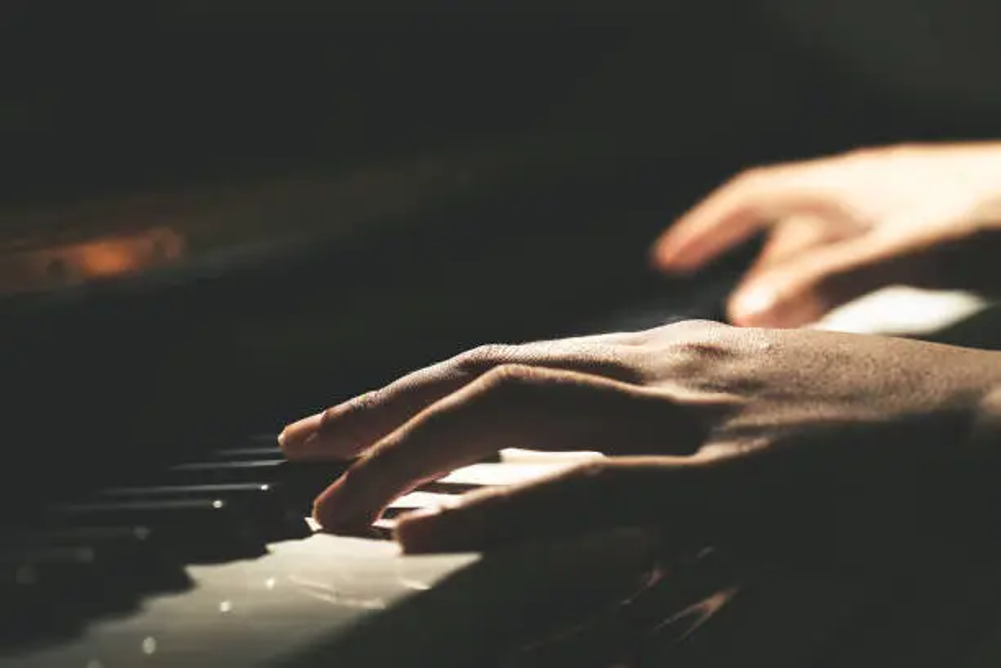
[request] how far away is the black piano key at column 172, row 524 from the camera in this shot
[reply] 39.9 cm
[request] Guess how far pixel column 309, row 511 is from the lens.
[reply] 41.4 cm
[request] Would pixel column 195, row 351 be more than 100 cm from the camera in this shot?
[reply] nope
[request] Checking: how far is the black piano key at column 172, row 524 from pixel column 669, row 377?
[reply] 12.4 cm
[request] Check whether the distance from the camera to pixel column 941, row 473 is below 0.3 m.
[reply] nope
